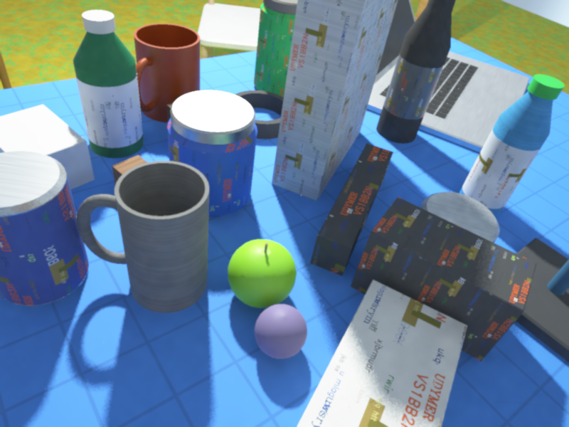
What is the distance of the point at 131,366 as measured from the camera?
33.9 centimetres

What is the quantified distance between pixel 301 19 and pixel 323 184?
0.190m

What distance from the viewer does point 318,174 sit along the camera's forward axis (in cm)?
49.2

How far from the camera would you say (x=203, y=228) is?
13.36 inches

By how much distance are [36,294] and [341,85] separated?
32.3cm

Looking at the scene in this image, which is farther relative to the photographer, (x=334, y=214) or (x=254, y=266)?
(x=334, y=214)

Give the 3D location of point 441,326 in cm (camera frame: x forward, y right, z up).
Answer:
(36.1, 12.9, -9.3)

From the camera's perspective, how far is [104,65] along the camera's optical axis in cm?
45.3

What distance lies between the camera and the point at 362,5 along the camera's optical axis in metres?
0.369

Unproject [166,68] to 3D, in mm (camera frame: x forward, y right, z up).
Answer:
(546, -148, 180)

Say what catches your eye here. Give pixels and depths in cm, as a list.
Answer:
- jar (215,144): 41.1 cm
- can (38,230): 31.7 cm
- bottle (108,88): 46.7 cm

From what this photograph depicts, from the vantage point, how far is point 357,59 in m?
0.429

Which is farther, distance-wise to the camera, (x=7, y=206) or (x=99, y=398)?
(x=99, y=398)

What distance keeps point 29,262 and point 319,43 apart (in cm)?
30.6

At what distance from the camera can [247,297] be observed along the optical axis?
0.367m

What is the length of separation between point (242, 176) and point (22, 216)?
0.677 feet

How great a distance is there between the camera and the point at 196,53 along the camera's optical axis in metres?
0.561
